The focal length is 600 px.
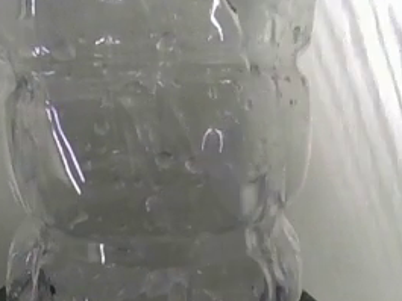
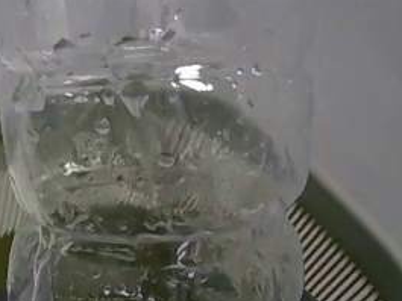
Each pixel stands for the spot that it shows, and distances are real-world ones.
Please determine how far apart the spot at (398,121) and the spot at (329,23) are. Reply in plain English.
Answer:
Approximately 11.4 centimetres.
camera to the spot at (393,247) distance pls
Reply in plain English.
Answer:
The depth is 35.6 centimetres.
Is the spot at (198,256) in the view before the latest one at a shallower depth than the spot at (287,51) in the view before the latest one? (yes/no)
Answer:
Yes
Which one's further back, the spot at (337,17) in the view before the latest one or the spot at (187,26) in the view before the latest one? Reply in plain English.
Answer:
It would be the spot at (337,17) in the view before the latest one.
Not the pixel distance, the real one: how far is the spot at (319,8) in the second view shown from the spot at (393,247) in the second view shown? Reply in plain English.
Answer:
About 29.8 centimetres.
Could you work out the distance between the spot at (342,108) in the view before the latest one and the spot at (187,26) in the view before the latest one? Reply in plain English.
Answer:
Straight line: 5.4 centimetres.
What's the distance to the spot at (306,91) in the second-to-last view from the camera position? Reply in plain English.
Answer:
Roughly 15.9 centimetres from the viewpoint.
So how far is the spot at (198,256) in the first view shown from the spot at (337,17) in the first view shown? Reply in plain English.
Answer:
Somewhere around 7.4 centimetres.
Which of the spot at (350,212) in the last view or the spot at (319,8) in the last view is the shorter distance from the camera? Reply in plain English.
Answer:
Closer: the spot at (350,212) in the last view
